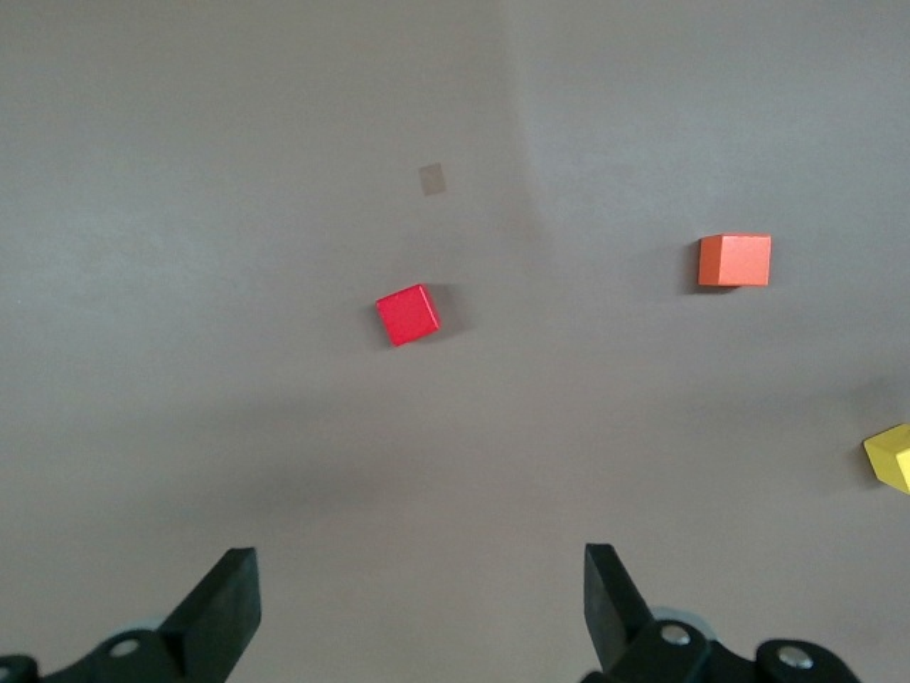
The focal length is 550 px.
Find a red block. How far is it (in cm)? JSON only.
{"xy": [408, 313], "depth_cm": 53.3}
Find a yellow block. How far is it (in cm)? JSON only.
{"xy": [889, 447], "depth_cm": 57.2}
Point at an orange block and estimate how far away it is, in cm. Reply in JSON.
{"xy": [734, 259], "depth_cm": 52.9}
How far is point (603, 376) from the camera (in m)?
0.588
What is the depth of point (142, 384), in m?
0.589
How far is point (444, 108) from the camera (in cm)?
55.2
